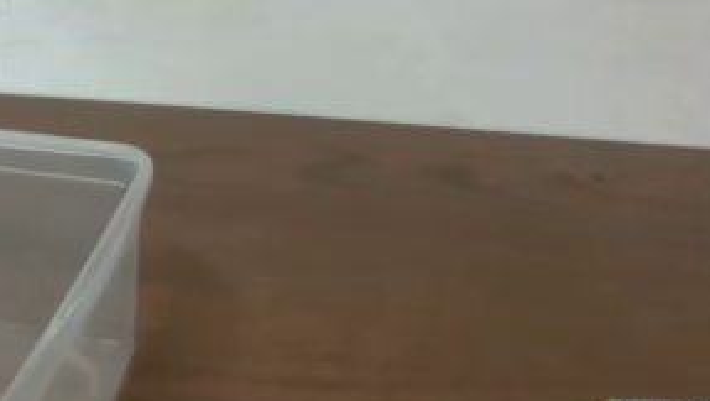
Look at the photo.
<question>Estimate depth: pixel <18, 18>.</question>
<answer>roughly 22.0 inches</answer>
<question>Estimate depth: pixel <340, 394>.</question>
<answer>roughly 14.0 inches</answer>
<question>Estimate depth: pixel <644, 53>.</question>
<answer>roughly 23.4 inches</answer>
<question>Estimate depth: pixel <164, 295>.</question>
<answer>roughly 15.8 inches</answer>
